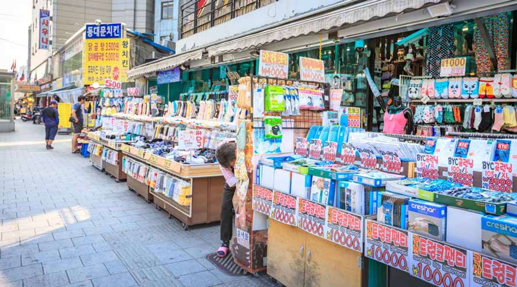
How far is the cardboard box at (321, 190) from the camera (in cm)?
342.2
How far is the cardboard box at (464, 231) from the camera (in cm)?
245.5
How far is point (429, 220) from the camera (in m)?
2.611
